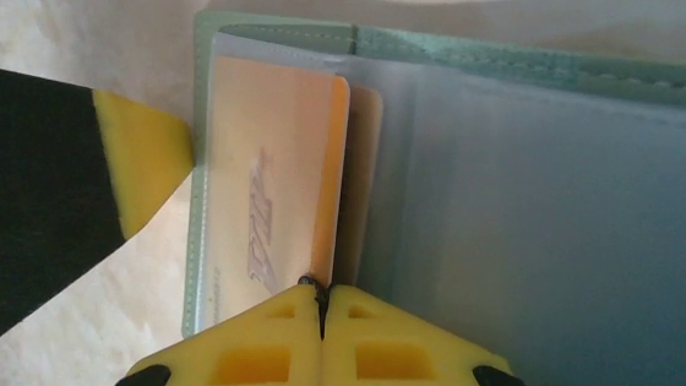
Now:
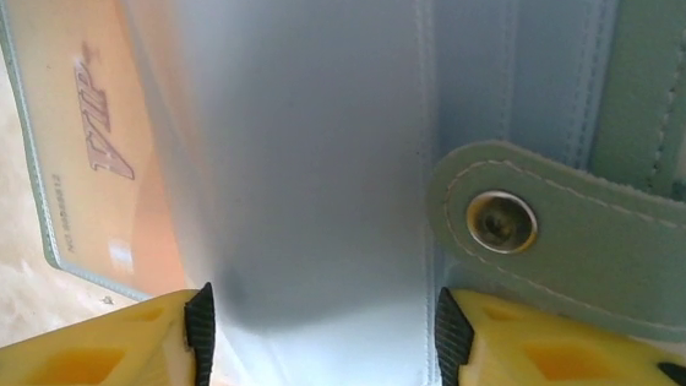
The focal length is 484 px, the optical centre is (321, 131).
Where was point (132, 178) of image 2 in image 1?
hidden
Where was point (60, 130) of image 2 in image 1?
[239, 231]
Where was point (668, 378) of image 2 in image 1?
on the gripper
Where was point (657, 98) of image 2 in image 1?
out of view
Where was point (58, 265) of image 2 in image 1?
hidden
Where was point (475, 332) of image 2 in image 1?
on the gripper
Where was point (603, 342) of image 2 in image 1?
on the gripper
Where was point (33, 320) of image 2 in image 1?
hidden
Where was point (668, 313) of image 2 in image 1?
out of view
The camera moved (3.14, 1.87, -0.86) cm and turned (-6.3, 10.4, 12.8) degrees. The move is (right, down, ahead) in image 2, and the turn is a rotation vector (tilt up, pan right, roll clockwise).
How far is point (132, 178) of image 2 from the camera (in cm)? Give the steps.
In image 1: hidden, so can't triangulate
Depth by eye ≈ 11.8 cm
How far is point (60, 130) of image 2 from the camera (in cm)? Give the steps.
In image 1: (239, 231)
Lens distortion: small
Corrected for the turn = (239, 231) rotated by (6.3, -10.4, -12.8) degrees = (167, 206)
Shift in x = 167 − 60 = 107 px
Pixels from centre = 167 − 321 = -154 px
Depth = (focal length × move right − pixels from centre × move ahead) / shift = (484 × 3.14 − (-154) × (-0.86)) / 107 = (1519.76 − 132.44) / 107 = 1387.32 / 107 = 13.0 cm
